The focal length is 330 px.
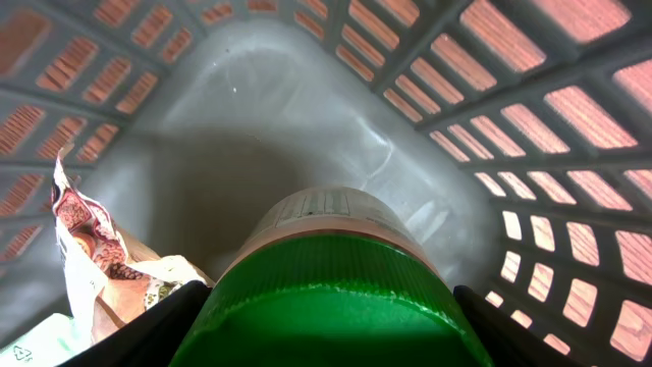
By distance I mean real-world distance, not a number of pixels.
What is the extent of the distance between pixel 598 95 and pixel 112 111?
20.8 centimetres

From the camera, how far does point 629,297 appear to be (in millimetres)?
124

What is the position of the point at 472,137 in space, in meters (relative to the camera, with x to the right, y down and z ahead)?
(0.069, -0.023, 0.158)

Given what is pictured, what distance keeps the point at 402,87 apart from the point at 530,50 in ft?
0.259

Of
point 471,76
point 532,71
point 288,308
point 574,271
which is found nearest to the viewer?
point 288,308

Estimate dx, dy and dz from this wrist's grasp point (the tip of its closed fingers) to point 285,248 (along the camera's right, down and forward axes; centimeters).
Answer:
(-0.8, -2.0, -2.2)

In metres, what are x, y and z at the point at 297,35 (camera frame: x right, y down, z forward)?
(-0.018, -0.090, 0.199)

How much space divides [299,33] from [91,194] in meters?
0.160

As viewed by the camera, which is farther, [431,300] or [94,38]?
[94,38]

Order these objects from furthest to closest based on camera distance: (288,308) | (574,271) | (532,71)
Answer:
(574,271)
(532,71)
(288,308)

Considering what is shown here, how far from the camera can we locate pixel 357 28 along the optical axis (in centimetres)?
14.9

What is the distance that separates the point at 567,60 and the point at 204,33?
0.177m

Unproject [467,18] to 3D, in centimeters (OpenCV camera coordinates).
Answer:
(4.2, -5.0, 9.8)

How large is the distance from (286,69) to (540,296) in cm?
18.9

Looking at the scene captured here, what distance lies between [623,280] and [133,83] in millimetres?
239

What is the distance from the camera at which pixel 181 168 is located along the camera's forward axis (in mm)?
208

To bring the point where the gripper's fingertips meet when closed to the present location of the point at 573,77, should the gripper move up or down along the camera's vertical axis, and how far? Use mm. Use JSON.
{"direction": "up", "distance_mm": 62}

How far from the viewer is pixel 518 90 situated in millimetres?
107

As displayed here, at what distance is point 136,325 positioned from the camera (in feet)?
0.217

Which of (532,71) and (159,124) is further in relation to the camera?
(159,124)

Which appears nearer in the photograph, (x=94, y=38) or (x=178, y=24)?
(x=94, y=38)

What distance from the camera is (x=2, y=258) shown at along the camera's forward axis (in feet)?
0.608

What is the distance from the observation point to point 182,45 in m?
0.183

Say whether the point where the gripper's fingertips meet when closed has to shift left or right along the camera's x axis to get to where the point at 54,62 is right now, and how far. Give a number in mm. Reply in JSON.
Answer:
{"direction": "left", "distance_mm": 107}

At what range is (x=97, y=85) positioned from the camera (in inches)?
6.06

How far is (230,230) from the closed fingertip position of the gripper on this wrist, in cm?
13.2

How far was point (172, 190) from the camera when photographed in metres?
0.209
